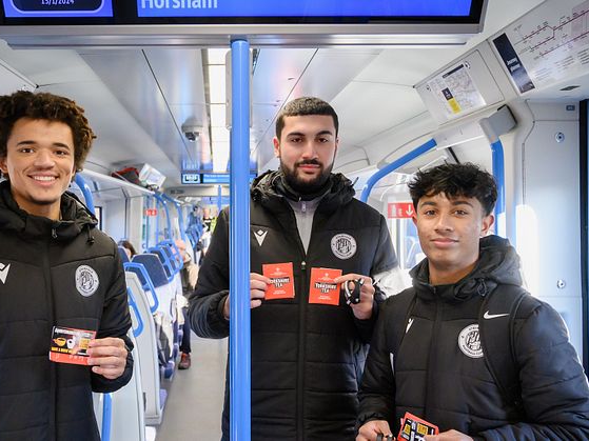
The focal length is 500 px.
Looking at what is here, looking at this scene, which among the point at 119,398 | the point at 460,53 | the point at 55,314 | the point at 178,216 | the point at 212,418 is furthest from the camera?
the point at 178,216

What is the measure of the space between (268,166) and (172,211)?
24.2 feet

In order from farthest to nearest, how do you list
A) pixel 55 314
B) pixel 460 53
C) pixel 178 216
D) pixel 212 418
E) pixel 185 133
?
pixel 178 216
pixel 185 133
pixel 212 418
pixel 460 53
pixel 55 314

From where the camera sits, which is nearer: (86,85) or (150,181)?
(86,85)

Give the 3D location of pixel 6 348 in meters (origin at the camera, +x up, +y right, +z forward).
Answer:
(-0.39, -0.88, 1.45)

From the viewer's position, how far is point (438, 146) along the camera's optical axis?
3.43 m

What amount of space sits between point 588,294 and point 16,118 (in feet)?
10.3

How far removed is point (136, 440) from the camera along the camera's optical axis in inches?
150

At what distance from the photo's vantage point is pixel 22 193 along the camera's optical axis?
62.3 inches

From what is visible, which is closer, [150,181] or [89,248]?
[89,248]

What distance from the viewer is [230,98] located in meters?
1.13

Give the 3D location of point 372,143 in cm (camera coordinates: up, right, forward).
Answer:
(100, 100, 652)

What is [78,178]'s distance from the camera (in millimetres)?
2915

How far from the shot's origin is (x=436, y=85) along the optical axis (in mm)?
3666

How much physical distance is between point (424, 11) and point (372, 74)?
109 inches

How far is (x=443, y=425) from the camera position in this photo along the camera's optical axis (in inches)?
60.1

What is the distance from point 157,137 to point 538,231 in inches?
205

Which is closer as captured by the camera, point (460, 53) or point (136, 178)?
point (460, 53)

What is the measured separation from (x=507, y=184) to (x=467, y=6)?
6.68 feet

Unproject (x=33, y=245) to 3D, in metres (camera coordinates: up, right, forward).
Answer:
(-0.08, -0.86, 1.57)

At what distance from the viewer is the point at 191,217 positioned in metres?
24.3

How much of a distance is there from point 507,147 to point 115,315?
245cm

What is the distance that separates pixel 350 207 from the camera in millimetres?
1909
